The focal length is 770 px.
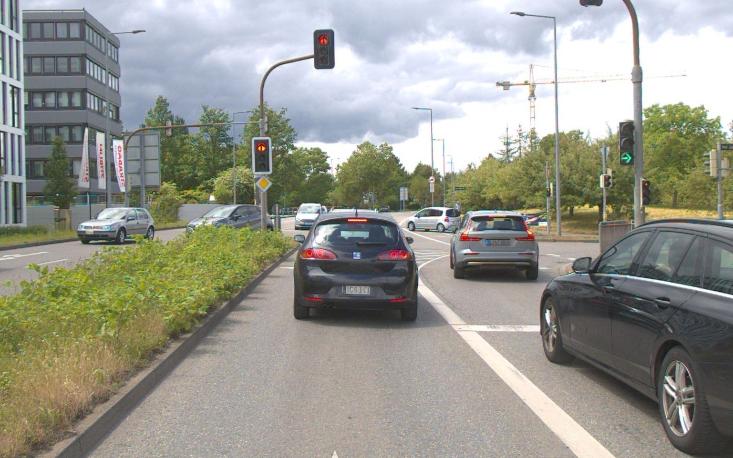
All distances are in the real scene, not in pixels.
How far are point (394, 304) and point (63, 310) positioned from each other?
4.07 metres

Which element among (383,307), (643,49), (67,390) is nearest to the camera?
(67,390)

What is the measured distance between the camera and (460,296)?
45.2ft

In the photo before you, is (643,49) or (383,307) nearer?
(383,307)

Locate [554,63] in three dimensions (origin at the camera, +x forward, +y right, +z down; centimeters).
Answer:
(3727, 911, -764)

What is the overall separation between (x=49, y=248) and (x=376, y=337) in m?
21.9

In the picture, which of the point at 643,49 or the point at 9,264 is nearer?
the point at 643,49

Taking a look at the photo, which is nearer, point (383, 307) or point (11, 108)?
point (383, 307)

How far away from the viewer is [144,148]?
4779 centimetres

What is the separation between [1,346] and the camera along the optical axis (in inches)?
242

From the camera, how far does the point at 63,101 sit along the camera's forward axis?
7770 cm

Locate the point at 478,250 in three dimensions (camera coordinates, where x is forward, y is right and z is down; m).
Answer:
(16.48, 2.38, 0.44)

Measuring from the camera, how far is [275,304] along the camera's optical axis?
40.3ft

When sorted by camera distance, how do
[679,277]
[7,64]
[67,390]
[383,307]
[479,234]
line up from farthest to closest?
[7,64]
[479,234]
[383,307]
[679,277]
[67,390]

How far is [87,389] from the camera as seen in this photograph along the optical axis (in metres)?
5.36

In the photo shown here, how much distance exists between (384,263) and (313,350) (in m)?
2.11

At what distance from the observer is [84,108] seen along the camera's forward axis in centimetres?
7770

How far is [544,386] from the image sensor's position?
693 centimetres

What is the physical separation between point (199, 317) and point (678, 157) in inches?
2648

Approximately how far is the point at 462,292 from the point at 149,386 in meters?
9.04

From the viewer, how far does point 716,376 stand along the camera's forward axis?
4.86 metres

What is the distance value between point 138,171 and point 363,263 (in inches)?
1602

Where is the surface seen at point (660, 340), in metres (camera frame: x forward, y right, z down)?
(5.50, 2.07, 0.75)
